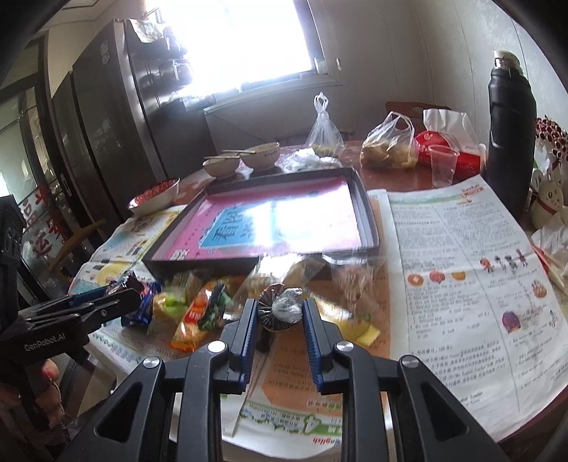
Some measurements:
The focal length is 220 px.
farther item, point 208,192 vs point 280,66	point 280,66
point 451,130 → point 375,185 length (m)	0.255
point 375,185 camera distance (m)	0.374
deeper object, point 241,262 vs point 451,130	point 451,130
